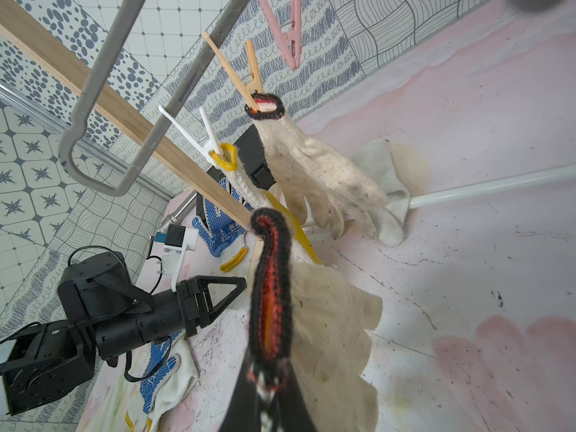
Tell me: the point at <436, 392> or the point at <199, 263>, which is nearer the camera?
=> The point at <436, 392>, it seems.
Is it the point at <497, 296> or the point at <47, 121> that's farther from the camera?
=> the point at <47, 121>
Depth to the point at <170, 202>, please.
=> Roughly 89.3 cm.
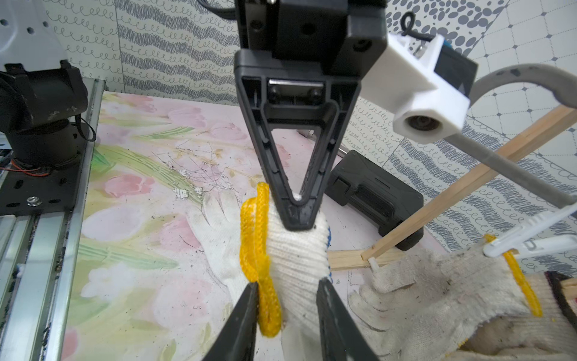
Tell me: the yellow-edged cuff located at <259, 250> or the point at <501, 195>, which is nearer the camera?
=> The yellow-edged cuff located at <259, 250>, it seems.
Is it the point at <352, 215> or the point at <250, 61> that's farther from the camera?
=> the point at <352, 215>
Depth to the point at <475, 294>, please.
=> Roughly 18.8 cm.
